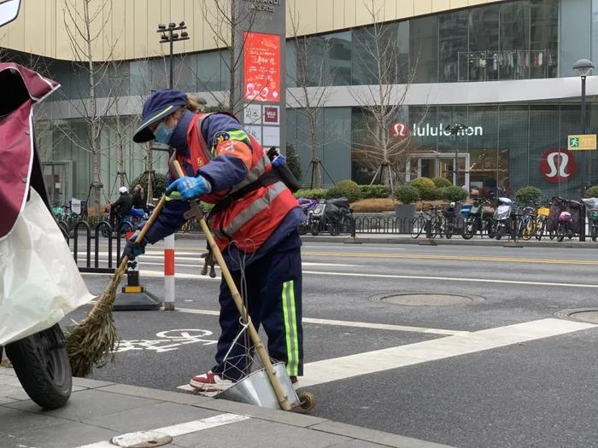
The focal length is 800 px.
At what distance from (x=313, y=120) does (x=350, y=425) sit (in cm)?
3773

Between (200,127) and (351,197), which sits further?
(351,197)

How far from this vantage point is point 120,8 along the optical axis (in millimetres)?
47500

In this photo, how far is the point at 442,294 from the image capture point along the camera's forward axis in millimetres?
10320

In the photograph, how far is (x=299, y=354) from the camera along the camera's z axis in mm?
4824

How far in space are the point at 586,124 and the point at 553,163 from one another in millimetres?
2737

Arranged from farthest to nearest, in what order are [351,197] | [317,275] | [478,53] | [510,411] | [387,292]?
[478,53] > [351,197] > [317,275] > [387,292] > [510,411]

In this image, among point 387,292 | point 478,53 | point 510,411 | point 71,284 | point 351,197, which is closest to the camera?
point 71,284

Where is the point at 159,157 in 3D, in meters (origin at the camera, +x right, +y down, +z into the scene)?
(-7.41, -3.53, 42.31)

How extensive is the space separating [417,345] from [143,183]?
116 feet

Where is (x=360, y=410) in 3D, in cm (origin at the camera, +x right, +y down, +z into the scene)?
(37, 114, 488)

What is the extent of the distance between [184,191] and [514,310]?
574 cm

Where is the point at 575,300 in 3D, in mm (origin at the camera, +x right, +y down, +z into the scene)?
(3343, 930, 9648)

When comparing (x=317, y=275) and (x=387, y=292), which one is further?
(x=317, y=275)

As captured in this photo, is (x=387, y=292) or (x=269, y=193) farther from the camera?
(x=387, y=292)

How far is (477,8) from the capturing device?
141 feet

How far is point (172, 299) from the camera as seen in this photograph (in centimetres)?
932

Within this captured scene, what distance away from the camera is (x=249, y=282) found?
5.00 metres

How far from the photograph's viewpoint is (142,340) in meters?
7.45

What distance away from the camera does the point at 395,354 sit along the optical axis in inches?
257

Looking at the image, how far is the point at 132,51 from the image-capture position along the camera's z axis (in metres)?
47.8

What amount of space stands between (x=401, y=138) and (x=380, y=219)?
1370 cm

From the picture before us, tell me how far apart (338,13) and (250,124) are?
20128 millimetres
